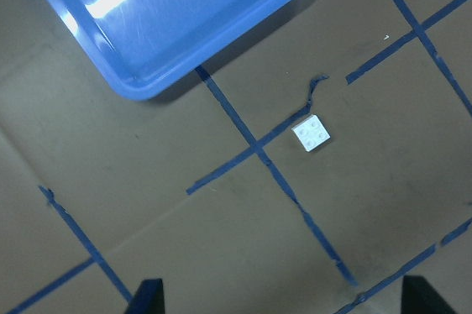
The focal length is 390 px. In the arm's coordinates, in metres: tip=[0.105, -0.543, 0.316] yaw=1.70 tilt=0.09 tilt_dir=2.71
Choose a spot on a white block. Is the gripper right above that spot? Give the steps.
White block: pixel (311, 131)
Spot straight below the gripper: (250, 184)
Error right in the image ≈ 0.071 m
Error up in the image ≈ 0.063 m
Image right, in the arm's axes = (cos(yaw), sin(yaw)) = (cos(1.70), sin(1.70)) = (-0.129, 0.992)
Image up, in the arm's axes = (-sin(yaw), cos(yaw)) = (-0.992, -0.129)
Move = error right × image right + error up × image up = 0.071 × (-0.129, 0.992) + 0.063 × (-0.992, -0.129) = (-0.072, 0.062) m
Goal = tip + move = (0.105, -0.543) + (-0.072, 0.062) = (0.033, -0.481) m
Length of the move = √((-0.072)² + 0.062²) = 0.095 m
Lined up (within 0.02 m)? 0.095 ≥ 0.02, so no
